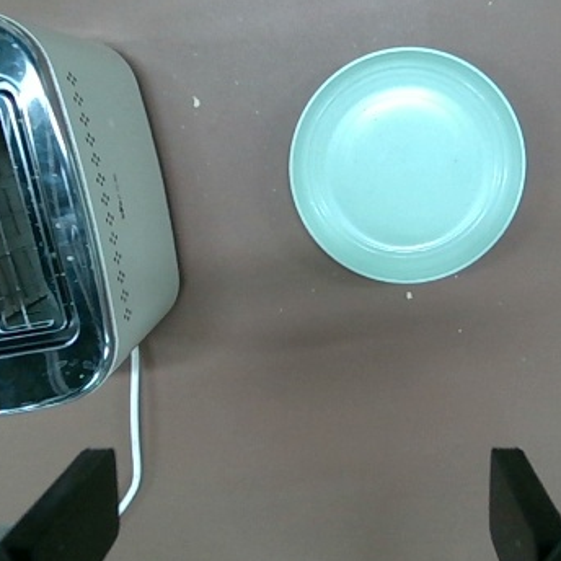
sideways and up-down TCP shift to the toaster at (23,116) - Left: 7.0 inches, up: 4.2 inches.
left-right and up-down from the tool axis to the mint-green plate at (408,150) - Right: 2.5 inches, up: 3.5 inches.
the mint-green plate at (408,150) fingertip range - 15.9 inches.
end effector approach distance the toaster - 8.3 inches.
